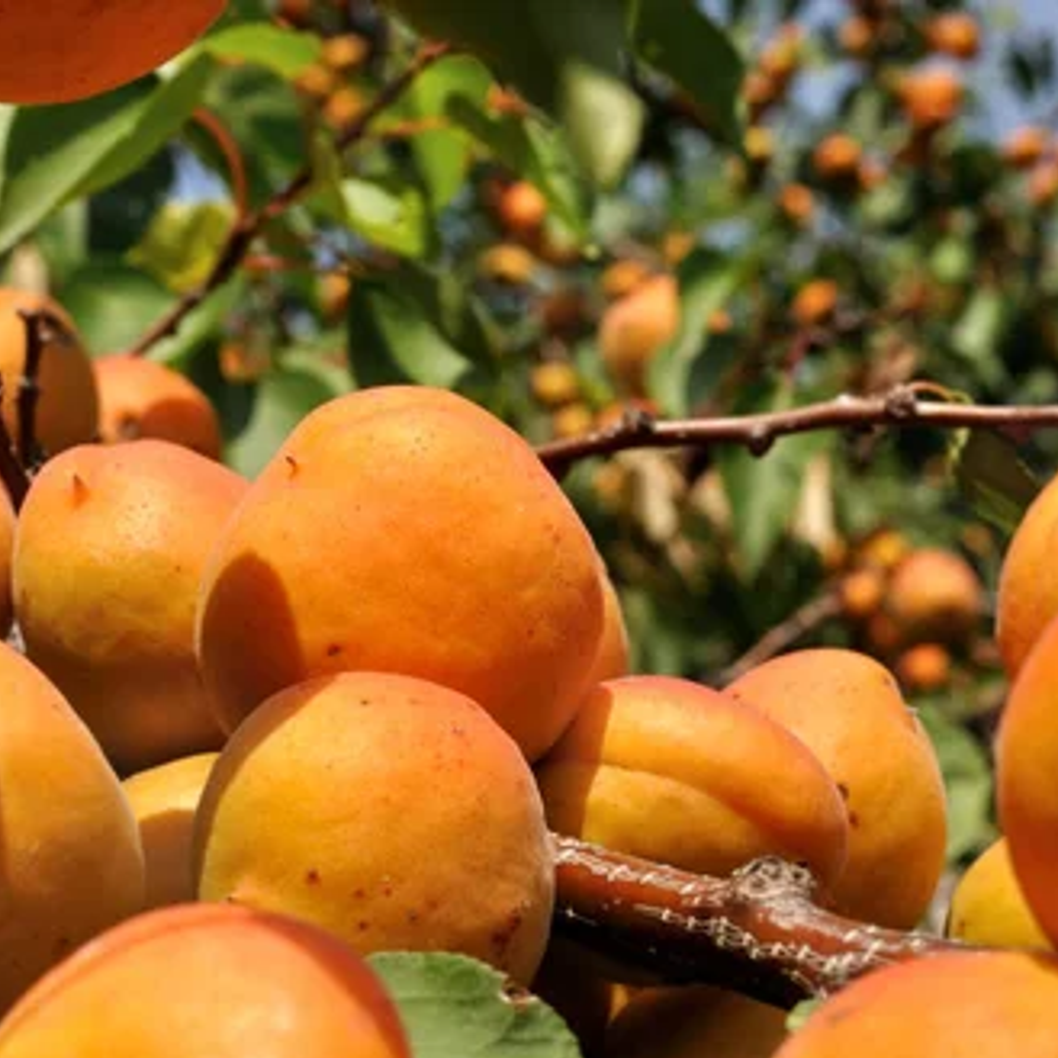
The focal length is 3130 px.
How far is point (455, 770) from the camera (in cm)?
33.0
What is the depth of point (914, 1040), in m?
0.288
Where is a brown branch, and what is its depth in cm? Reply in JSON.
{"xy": [281, 204], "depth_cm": 58.2}
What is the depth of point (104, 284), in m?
0.605
